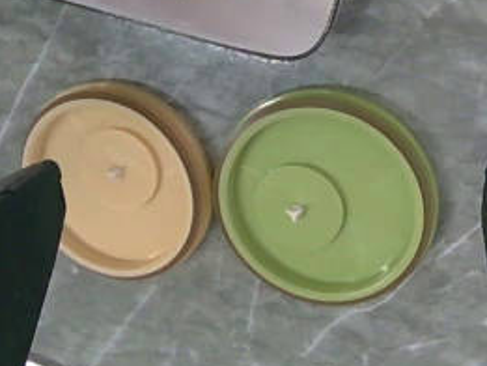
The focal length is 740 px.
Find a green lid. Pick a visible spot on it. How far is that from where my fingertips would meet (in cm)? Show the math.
Where the fingertips would meet: at (267, 180), depth ≈ 14.9 cm
Green lid: at (320, 195), depth ≈ 36.7 cm
Forward = object depth - fingertip depth = 36.7 - 14.9 = 21.8 cm
Right of the fingertips ≈ 1.8 cm
Down from the fingertips ≈ 3.4 cm
Straight-line distance = √(forward² + right² + down²) = √(21.8² + 1.8² + 3.4²) = 22.1 cm
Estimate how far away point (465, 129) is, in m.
0.348
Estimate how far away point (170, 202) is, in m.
0.395
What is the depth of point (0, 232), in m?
0.119
